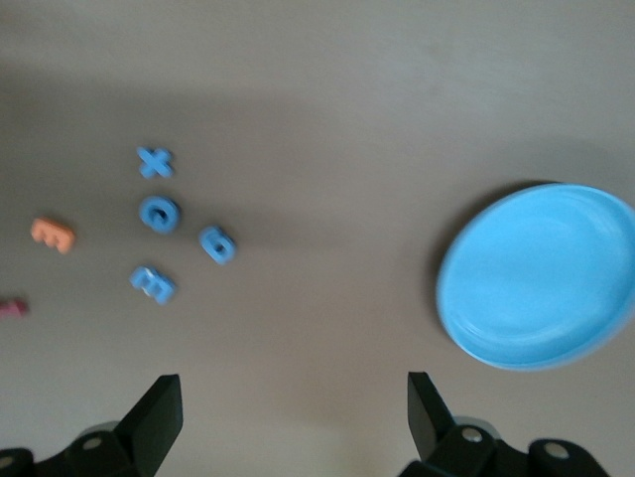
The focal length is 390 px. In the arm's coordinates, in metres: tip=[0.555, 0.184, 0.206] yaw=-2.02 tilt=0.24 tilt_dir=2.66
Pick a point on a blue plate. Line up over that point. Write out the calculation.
Blue plate: at (595, 337)
Going straight down, the gripper lands at: (307, 225)
Error right in the image ~ 0.294 m
Error up in the image ~ -0.119 m
Image right, in the arm's axes = (cos(yaw), sin(yaw)) = (cos(-2.02), sin(-2.02)) = (-0.434, -0.901)
Image up, in the arm's axes = (-sin(yaw), cos(yaw)) = (0.901, -0.434)
Move = error right * image right + error up * image up = 0.294 * (-0.434, -0.901) + (-0.119) * (0.901, -0.434) = (-0.235, -0.213) m
New position = tip + move = (0.555, 0.184) + (-0.235, -0.213) = (0.320, -0.029) m
Length of the move = sqrt((-0.235)**2 + (-0.213)**2) = 0.317 m
Lined up before the move (within 0.02 m)? 0.317 >= 0.02, so no
